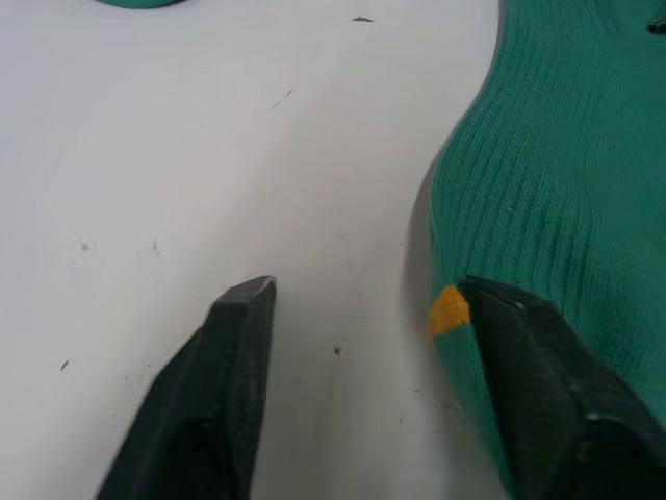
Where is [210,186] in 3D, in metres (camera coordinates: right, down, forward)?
(-0.033, -0.017, 0.112)

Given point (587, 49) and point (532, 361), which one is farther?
point (587, 49)

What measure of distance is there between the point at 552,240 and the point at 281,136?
79 mm

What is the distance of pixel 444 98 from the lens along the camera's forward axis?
13.3 centimetres

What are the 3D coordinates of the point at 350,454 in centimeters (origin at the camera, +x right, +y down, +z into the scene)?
(0.4, 4.4, 8.7)

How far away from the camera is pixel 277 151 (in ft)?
0.391

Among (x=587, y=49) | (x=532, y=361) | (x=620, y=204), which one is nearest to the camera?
(x=532, y=361)

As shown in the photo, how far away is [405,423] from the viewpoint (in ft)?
0.302

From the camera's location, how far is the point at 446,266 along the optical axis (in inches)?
3.89

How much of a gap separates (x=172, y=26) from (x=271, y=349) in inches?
4.54

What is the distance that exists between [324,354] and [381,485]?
30 millimetres

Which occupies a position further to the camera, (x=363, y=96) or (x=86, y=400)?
(x=363, y=96)

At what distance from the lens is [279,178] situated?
0.115m

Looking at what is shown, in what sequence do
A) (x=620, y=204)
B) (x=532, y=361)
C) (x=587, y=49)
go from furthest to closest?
(x=587, y=49) > (x=620, y=204) > (x=532, y=361)

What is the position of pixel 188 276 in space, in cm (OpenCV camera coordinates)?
(-3.5, 0.7, 10.1)

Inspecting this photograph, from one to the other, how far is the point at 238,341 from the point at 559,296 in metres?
0.075

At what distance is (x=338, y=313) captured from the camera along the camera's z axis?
102 millimetres

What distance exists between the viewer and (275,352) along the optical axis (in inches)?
3.80

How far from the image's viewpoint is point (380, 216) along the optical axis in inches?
4.42

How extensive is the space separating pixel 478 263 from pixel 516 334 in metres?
0.031

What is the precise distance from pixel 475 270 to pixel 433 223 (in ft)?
0.051

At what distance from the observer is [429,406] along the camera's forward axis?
0.094 metres
